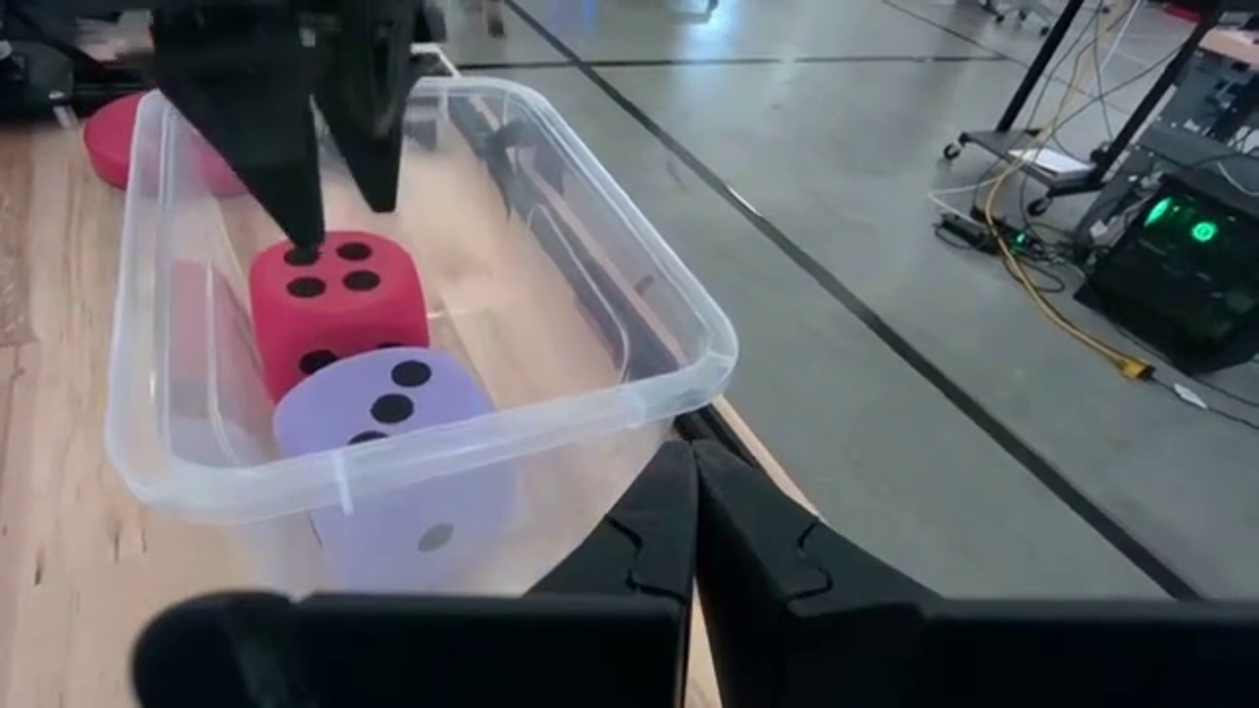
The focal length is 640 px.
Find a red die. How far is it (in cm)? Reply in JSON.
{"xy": [339, 295], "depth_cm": 30.8}
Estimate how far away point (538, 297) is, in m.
0.466
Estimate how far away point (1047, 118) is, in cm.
337.5
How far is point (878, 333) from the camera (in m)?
1.976
